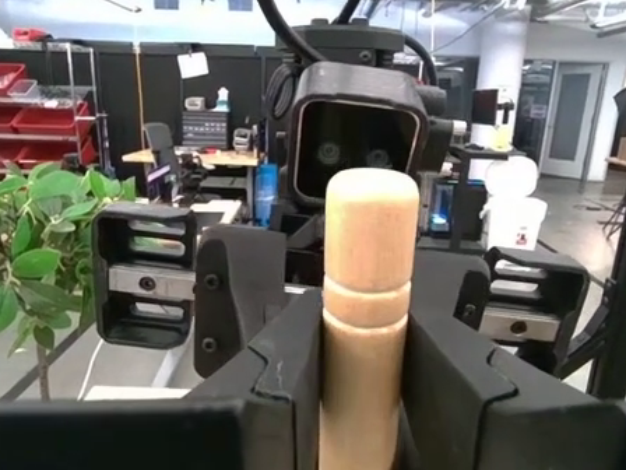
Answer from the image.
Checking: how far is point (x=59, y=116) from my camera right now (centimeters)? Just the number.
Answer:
432.6
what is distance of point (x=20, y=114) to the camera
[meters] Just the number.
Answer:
4.292
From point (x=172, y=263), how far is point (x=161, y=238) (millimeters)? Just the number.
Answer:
11
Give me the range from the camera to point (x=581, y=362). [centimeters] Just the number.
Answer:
55.7
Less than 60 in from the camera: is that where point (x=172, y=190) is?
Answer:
No
